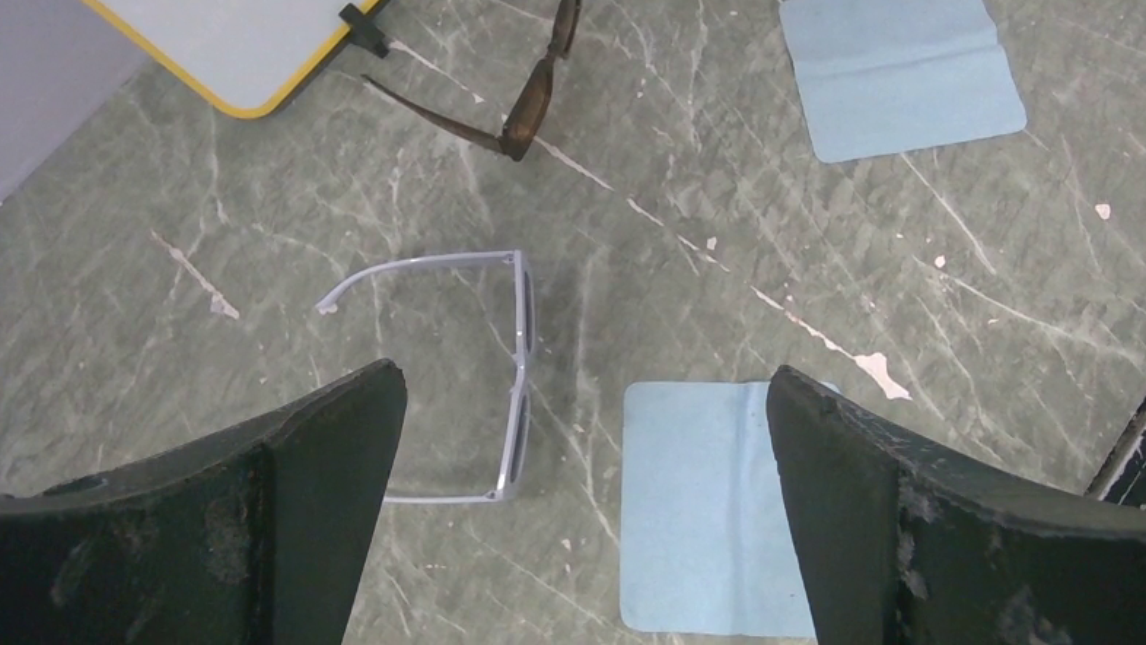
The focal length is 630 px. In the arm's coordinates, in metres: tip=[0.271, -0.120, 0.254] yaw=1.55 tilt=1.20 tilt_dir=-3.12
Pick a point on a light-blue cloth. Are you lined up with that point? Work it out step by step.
Light-blue cloth: pixel (907, 86)
Where the gripper would land if it went straight down: (635, 449)
Error right in the image ~ 0.185 m
Error up in the image ~ 0.241 m
Image right, in the arm's axes = (cos(yaw), sin(yaw)) = (cos(1.55), sin(1.55)) = (0.021, 1.000)
Image up, in the arm's axes = (-sin(yaw), cos(yaw)) = (-1.000, 0.021)
Move = error right * image right + error up * image up = 0.185 * (0.021, 1.000) + 0.241 * (-1.000, 0.021) = (-0.237, 0.190) m
Goal = tip + move = (0.271, -0.120) + (-0.237, 0.190) = (0.034, 0.070) m
Distance to move = sqrt((-0.237)**2 + 0.190**2) = 0.304 m
Lined up (within 0.02 m)? 0.304 >= 0.02, so no
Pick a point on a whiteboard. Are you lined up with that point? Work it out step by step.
Whiteboard: pixel (229, 9)
Where the gripper would land if it went straight down: (635, 449)
Error right in the image ~ -0.267 m
Error up in the image ~ 0.278 m
Image right, in the arm's axes = (cos(yaw), sin(yaw)) = (cos(1.55), sin(1.55)) = (0.021, 1.000)
Image up, in the arm's axes = (-sin(yaw), cos(yaw)) = (-1.000, 0.021)
Move = error right * image right + error up * image up = -0.267 * (0.021, 1.000) + 0.278 * (-1.000, 0.021) = (-0.284, -0.261) m
Goal = tip + move = (0.271, -0.120) + (-0.284, -0.261) = (-0.013, -0.381) m
Distance to move = sqrt((-0.284)**2 + (-0.261)**2) = 0.386 m
Lined up (within 0.02 m)? 0.386 >= 0.02, so no
